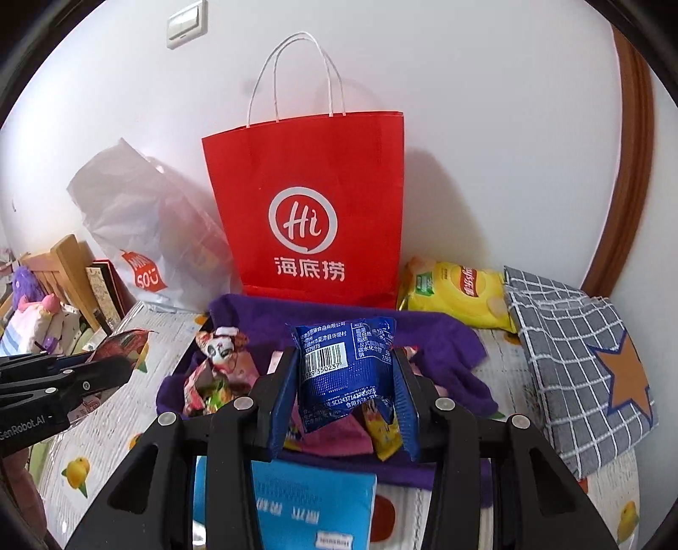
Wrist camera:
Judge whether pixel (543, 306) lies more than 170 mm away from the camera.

yes

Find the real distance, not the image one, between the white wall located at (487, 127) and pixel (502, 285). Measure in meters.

I'd say 0.245 m.

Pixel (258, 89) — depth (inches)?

Close to 11.3 in.

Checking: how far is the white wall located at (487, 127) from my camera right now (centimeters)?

28.1 cm, roughly.

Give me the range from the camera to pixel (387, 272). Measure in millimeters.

That's 308 mm.

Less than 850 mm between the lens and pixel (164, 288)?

yes

